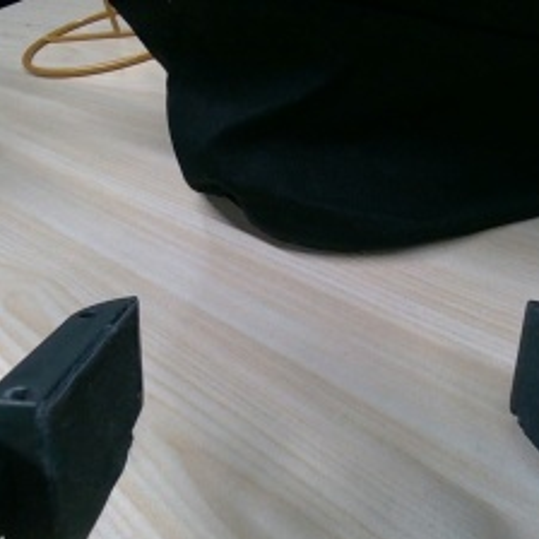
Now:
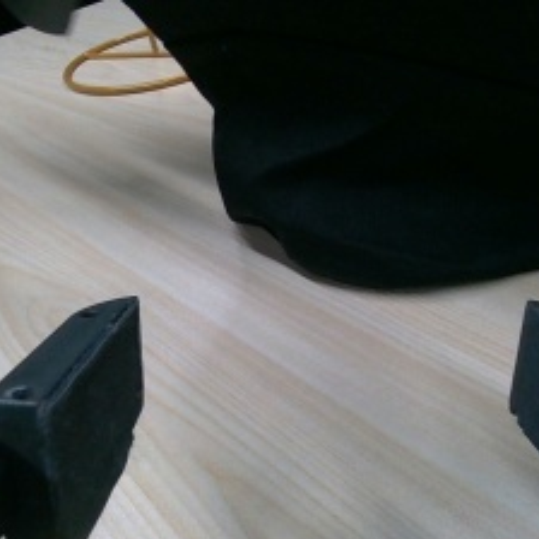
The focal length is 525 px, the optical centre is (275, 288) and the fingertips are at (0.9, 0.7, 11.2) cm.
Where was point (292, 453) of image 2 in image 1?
[258, 422]
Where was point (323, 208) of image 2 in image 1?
[283, 169]
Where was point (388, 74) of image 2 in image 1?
[341, 21]
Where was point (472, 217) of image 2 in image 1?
[439, 172]
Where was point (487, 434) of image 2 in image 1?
[465, 393]
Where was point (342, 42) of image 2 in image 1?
out of view
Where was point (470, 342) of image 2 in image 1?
[444, 301]
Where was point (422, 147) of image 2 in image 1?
[382, 100]
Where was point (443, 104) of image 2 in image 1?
[401, 51]
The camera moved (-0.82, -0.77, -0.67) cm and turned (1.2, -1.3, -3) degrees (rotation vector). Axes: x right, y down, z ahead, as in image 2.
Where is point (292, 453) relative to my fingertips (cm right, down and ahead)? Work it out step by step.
Match in image 1: (258, 422)
Lens distortion: small
Corrected for the turn = (258, 422) rotated by (-1.2, 1.3, 3) degrees = (263, 433)
Shift in x = 263 - 292 = -29 px
Pixels from centre = 263 - 275 = -12 px
Depth = (focal length × move right - pixels from centre × move ahead) / shift = (525 × (-0.82) - (-12) × (-0.67)) / (-29) = (-430.5 - 8.04) / (-29) = -438.54 / (-29) = 15.1 cm
Right of the camera = (x - centre x) × depth / focal length = (292 - 275) × 15.1 / 525 = 0.5 cm
Down from the camera = (y - centre y) × depth / focal length = (453 - 288) × 15.1 / 525 = 4.7 cm
From the fingertips = (right, down, depth) - fingertips = (0.5, 4.7, 15.1) - (0.9, 0.7, 11.2) = (-0.4, 4.0, 3.9) cm
Would the fingertips close on that exact spot? no
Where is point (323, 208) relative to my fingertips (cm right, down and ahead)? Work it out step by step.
Match in image 1: (283, 169)
Lens distortion: small
Corrected for the turn = (283, 169) rotated by (-1.2, 1.3, 3) degrees = (301, 181)
Shift in y = 181 - 208 = -27 px
Pixels from centre = 181 - 288 = -107 px
Depth = (focal length × move down - pixels from centre × move ahead) / shift = (525 × (-0.77) - (-107) × (-0.67)) / (-27) = (-404.25 - 71.69) / (-27) = -475.94 / (-27) = 17.6 cm
Right of the camera = (x - centre x) × depth / focal length = (323 - 275) × 17.6 / 525 = 1.6 cm
Down from the camera = (y - centre y) × depth / focal length = (208 - 288) × 17.6 / 525 = -2.7 cm
From the fingertips = (right, down, depth) - fingertips = (1.6, -2.7, 17.6) - (0.9, 0.7, 11.2) = (0.7, -3.4, 6.4) cm
Would the fingertips close on that exact spot? no
